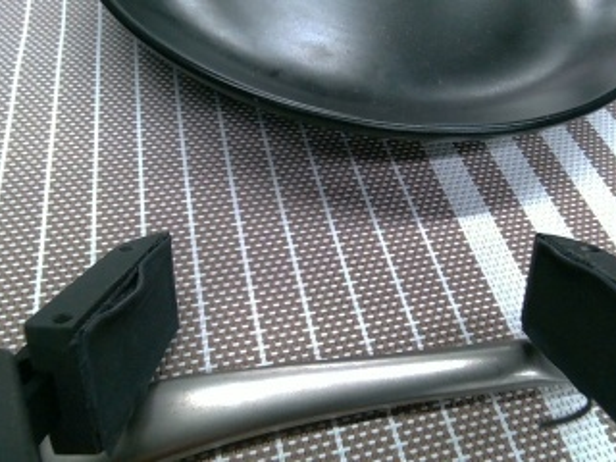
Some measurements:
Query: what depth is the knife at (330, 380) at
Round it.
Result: Approximately 9 centimeters.
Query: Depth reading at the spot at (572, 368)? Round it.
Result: About 8 centimeters from the camera.
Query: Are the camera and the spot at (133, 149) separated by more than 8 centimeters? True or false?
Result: True
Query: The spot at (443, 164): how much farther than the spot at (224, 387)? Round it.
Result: Depth difference is 5 centimeters.
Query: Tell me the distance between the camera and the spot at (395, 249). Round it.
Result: Somewhere near 12 centimeters.
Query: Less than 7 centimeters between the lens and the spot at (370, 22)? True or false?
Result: False
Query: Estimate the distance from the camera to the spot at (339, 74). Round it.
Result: About 14 centimeters.
